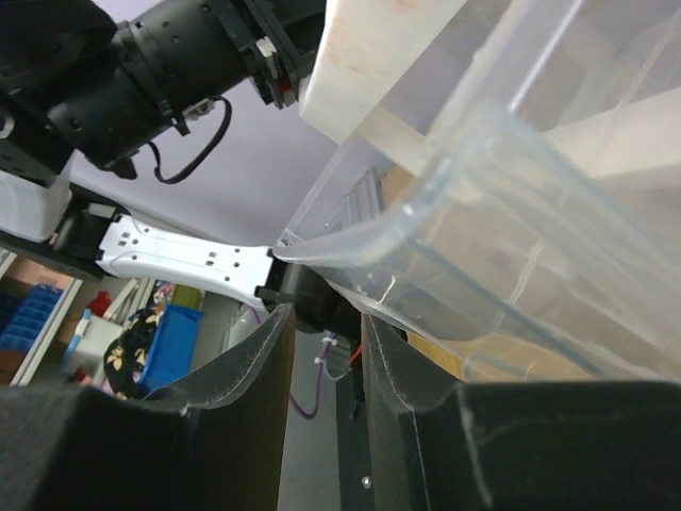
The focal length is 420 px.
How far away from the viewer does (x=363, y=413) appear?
0.465 meters

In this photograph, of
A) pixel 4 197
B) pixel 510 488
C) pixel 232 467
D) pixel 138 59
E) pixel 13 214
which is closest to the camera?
pixel 510 488

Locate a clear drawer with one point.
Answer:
(511, 214)

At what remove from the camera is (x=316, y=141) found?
67.3 cm

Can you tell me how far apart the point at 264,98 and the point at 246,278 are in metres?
0.229

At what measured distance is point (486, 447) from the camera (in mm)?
32

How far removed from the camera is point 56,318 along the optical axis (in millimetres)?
2073

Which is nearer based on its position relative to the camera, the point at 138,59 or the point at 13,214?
the point at 138,59

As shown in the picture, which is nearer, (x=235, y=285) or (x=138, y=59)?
(x=138, y=59)

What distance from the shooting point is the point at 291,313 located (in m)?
0.138

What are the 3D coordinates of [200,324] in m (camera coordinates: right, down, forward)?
(-0.784, 0.364, 2.287)

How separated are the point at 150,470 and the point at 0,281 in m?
2.649

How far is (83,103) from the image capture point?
21.9cm

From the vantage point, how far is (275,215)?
30.53 inches

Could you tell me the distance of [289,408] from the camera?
0.617m

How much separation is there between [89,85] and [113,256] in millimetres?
265

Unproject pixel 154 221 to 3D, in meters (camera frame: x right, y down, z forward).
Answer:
(-0.345, -0.065, 0.761)

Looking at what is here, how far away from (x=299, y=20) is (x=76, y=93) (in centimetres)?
12.5
